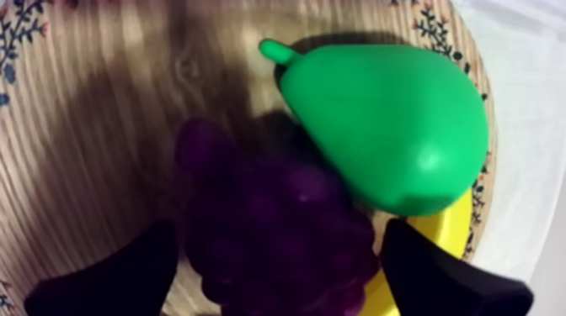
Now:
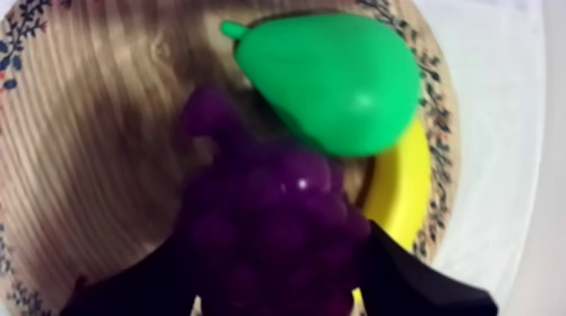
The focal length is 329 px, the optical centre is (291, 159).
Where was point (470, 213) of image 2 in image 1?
[497, 253]
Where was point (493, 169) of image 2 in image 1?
[524, 208]
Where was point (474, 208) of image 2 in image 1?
[501, 248]
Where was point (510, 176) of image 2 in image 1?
[539, 214]
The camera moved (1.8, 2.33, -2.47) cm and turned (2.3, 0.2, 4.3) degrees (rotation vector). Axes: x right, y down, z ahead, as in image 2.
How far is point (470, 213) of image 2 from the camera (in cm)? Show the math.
Match in image 1: (497, 253)
Lens distortion: too large to triangulate
Depth ≈ 22.0 cm
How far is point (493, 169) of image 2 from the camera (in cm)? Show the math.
Match in image 1: (524, 208)
Lens distortion: too large to triangulate
Depth ≈ 22.0 cm
